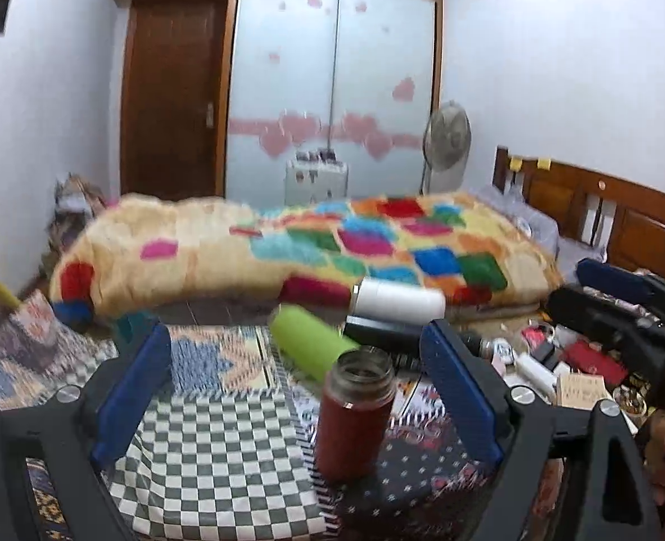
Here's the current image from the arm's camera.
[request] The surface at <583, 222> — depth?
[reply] 124.5 centimeters
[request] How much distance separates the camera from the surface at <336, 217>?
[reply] 114.1 centimeters
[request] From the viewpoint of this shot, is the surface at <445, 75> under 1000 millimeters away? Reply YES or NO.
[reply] NO
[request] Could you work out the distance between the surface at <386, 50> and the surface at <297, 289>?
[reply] 209.9 centimeters
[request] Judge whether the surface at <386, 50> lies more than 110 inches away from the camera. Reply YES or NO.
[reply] NO
